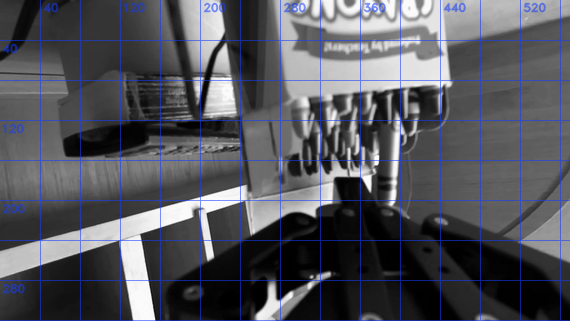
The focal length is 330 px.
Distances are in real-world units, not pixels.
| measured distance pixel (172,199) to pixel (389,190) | 259 mm. |
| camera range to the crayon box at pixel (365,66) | 112 mm. |
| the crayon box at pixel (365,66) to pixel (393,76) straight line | 12 mm. |
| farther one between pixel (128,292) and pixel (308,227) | Pixel (128,292). |
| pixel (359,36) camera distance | 111 mm. |
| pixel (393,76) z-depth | 116 mm. |
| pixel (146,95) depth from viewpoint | 161 mm. |
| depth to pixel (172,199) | 340 mm. |
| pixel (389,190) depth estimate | 141 mm. |
